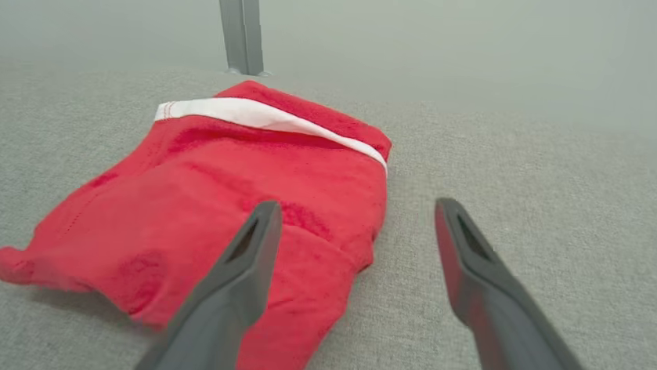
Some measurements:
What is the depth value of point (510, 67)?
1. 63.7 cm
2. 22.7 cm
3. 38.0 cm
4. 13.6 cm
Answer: 1.
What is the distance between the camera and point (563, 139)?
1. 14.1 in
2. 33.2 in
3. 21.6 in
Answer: 1.
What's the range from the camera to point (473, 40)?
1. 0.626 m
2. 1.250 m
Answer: 1.
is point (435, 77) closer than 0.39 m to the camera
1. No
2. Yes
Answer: 1.
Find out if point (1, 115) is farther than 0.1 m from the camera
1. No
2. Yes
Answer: 2.
